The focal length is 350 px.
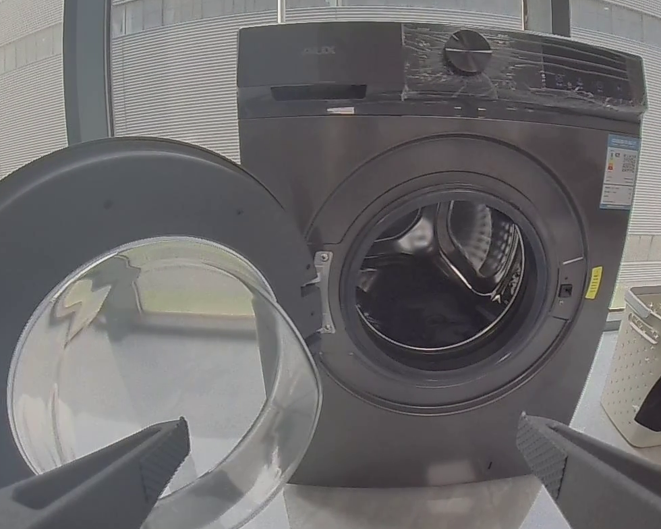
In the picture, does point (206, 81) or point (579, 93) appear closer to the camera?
point (579, 93)

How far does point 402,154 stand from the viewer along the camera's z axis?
1.428 feet

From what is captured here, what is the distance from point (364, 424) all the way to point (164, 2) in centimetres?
133.8

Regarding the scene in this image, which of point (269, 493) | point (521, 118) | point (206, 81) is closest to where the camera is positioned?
point (269, 493)

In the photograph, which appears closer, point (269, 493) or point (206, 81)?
point (269, 493)

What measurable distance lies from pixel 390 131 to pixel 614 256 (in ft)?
1.337

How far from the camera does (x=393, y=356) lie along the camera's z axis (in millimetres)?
568

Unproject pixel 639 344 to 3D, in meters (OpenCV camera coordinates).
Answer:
(0.727, 0.199, 0.644)

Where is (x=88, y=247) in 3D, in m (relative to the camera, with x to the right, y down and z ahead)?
(-0.187, -0.011, 0.240)

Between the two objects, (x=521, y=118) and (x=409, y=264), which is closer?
(x=521, y=118)

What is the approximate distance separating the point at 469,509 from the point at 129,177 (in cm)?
79.8

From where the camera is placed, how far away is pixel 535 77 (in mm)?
372

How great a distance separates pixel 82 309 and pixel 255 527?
593mm

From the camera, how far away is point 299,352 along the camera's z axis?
1.145 feet

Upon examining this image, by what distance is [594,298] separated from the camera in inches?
18.91

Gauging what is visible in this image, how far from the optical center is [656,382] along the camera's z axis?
1.854ft

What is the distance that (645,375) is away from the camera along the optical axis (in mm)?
612

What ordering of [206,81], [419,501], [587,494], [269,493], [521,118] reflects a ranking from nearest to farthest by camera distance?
[587,494] → [269,493] → [521,118] → [419,501] → [206,81]

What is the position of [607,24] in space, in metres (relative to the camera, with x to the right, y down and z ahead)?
(0.883, -0.761, 0.773)

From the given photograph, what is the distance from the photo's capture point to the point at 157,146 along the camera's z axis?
27.0 cm

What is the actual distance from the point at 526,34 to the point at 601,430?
3.097 ft

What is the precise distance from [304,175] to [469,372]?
411 millimetres

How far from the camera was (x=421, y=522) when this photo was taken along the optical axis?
0.586m
